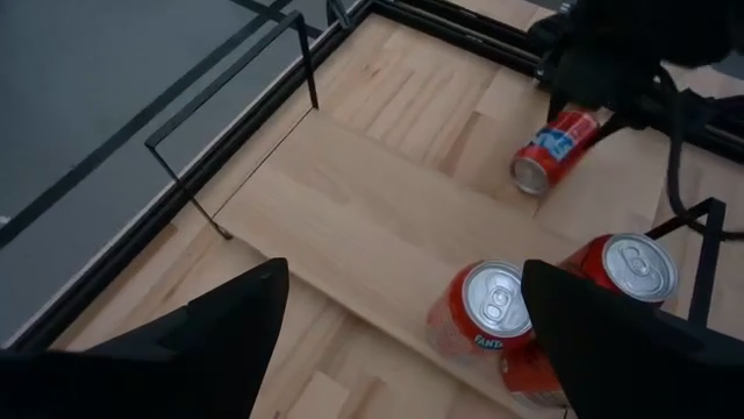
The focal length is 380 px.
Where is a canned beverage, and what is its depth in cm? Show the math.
Position in the image: (543, 161)
Edge pixels: (517, 186), (592, 115)
Size in pixels = √((592 - 517)² + (186 - 115)²) = 103 px
True size ≈ 12.1 cm
Distance = focal length × true size / size in pixels = 380 × 12.1 / 103 = 44.6 cm
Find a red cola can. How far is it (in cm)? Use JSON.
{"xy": [479, 324], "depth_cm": 25.6}
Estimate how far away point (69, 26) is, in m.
1.794
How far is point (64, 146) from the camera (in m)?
1.473
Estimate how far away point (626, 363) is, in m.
0.069
